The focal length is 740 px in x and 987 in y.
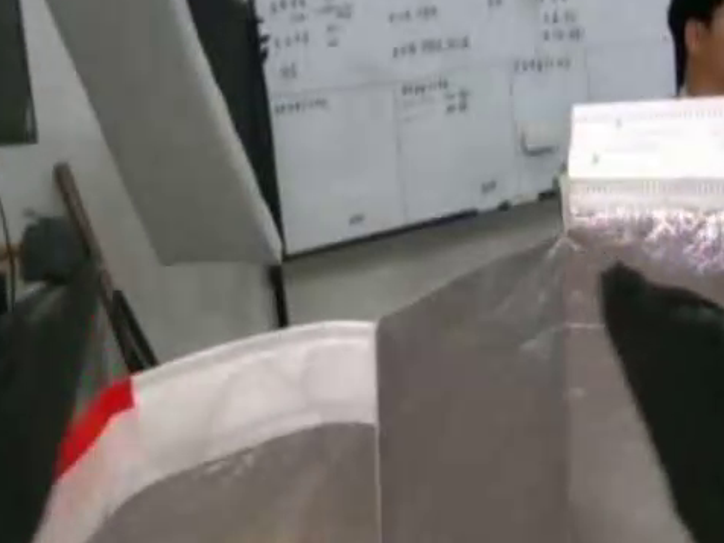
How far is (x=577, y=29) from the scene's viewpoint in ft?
9.214

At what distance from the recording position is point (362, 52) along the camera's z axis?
8.490ft

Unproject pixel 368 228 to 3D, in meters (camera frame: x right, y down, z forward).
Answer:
(0.018, -0.118, 2.663)

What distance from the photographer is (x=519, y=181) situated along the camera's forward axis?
2.807 metres

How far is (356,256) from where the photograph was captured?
9.274ft

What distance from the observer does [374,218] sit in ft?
8.752

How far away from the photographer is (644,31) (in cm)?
288.8

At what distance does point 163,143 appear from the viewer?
1618 millimetres

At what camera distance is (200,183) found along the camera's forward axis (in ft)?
5.256

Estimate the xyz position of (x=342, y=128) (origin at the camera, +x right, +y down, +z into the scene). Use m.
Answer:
(-0.073, -0.379, 2.609)

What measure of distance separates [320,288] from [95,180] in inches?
34.53

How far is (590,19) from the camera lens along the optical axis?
2819mm

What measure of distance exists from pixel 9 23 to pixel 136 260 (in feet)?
4.723

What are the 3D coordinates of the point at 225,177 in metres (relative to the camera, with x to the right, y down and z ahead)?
(-0.293, -0.153, 1.566)
